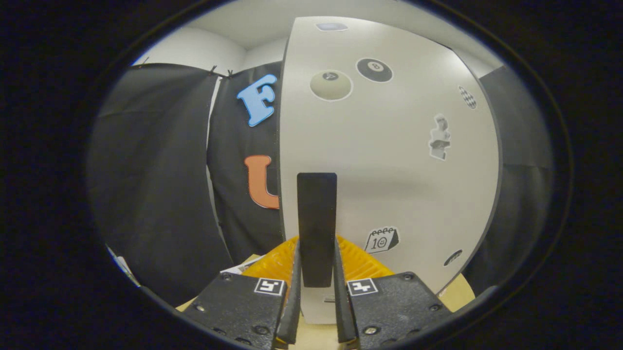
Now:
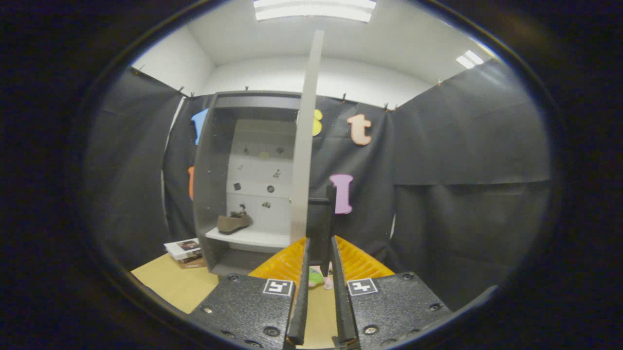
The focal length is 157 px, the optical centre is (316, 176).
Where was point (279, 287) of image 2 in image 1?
on the gripper
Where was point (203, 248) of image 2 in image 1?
hidden
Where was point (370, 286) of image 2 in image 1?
on the gripper
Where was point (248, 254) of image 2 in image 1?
hidden
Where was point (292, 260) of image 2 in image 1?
on the gripper
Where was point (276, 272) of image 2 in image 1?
on the gripper
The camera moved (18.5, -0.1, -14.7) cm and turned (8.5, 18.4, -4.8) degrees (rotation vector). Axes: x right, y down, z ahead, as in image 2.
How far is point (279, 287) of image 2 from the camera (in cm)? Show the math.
Same point in image 1: it moves with the camera, so can't triangulate
Depth by eye ≈ 5.7 cm
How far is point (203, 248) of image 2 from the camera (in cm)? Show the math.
Same point in image 1: hidden, so can't triangulate
Depth by eye ≈ 42.2 cm
